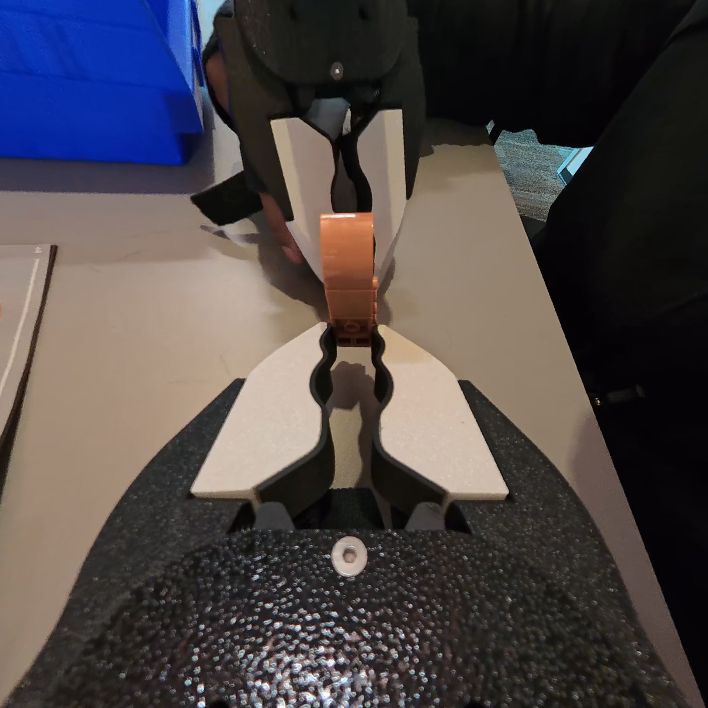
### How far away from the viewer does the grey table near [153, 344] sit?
~6.3 in

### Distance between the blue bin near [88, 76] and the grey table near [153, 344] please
~5.9 in

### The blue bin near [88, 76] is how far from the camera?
~6.4 in

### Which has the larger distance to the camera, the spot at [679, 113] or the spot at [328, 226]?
the spot at [679, 113]

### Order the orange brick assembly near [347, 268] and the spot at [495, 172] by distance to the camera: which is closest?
the orange brick assembly near [347, 268]

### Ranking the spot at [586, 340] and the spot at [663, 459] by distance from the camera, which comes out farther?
the spot at [586, 340]

